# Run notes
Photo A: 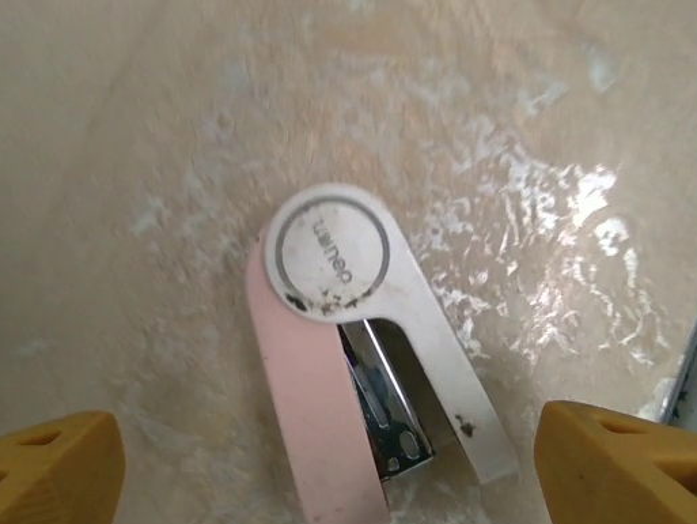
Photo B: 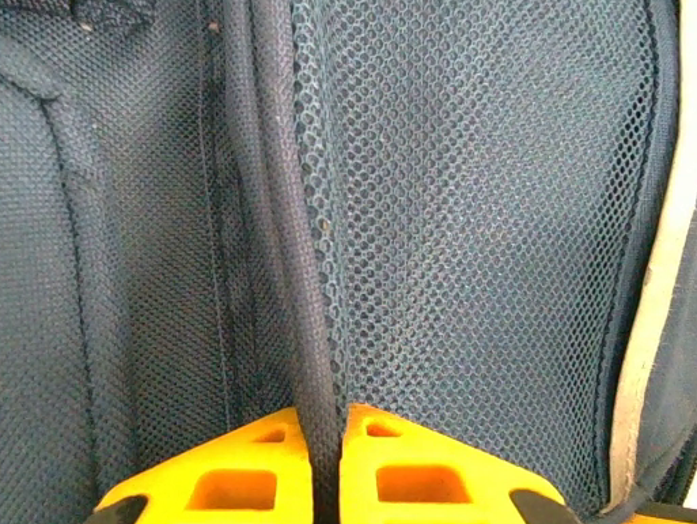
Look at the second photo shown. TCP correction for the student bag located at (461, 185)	right by 3 cm, up by 4 cm
